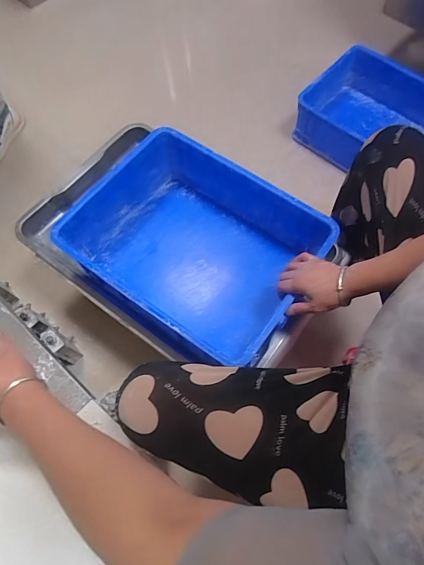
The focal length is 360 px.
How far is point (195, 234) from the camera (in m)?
0.638
